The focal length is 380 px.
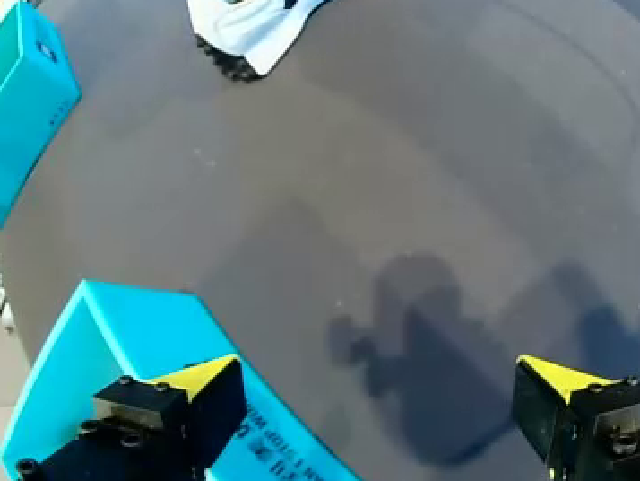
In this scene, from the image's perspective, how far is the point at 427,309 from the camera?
301 mm

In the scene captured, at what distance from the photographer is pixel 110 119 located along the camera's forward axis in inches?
18.10

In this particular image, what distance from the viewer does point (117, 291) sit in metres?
0.256

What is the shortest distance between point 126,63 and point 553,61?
571 millimetres

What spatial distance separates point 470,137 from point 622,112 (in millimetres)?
172

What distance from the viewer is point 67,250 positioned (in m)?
0.441

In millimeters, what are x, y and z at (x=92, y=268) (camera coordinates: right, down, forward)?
(-291, 38, 419)

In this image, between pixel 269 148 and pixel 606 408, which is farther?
pixel 269 148

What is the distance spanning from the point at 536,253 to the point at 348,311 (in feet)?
0.553

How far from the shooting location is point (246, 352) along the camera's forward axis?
0.340m

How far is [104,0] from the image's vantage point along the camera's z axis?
563 mm

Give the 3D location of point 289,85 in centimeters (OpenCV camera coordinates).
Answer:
(-3.6, -16.3, 38.0)

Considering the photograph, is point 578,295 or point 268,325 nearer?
point 578,295

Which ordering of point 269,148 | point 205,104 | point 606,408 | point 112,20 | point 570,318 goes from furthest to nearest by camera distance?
point 112,20 → point 205,104 → point 269,148 → point 570,318 → point 606,408

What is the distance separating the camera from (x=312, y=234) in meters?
0.341

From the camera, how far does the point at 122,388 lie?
79 mm

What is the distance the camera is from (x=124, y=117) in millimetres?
450

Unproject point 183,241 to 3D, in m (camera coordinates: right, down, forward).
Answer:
(-0.144, 0.002, 0.381)

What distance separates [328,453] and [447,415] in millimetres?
108

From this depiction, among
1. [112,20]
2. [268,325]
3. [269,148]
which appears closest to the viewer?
[268,325]

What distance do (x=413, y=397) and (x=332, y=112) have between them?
0.274 metres

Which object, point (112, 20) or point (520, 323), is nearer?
point (520, 323)

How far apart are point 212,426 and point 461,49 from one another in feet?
1.261
